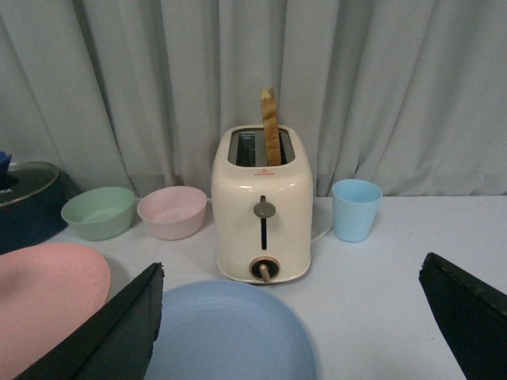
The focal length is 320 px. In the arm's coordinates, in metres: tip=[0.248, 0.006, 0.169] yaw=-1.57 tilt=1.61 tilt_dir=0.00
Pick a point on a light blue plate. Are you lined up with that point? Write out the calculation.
Light blue plate: at (226, 330)
Going straight down, the gripper lands: below the image
Error right in the image ≈ -0.048 m
Error up in the image ≈ 0.177 m
Image right, in the arm's axes = (cos(yaw), sin(yaw)) = (cos(-1.57), sin(-1.57)) = (0.001, -1.000)
Image up, in the arm's axes = (-sin(yaw), cos(yaw)) = (1.000, 0.001)
Move = error right · image right + error up · image up = -0.048 · (0.001, -1.000) + 0.177 · (1.000, 0.001) = (0.177, 0.048) m
New position = tip + move = (0.248, 0.006) + (0.177, 0.048) = (0.425, 0.054) m
Length of the move = √(0.177² + 0.048²) = 0.183 m
Lined up (within 0.02 m)? 0.183 ≥ 0.02, so no
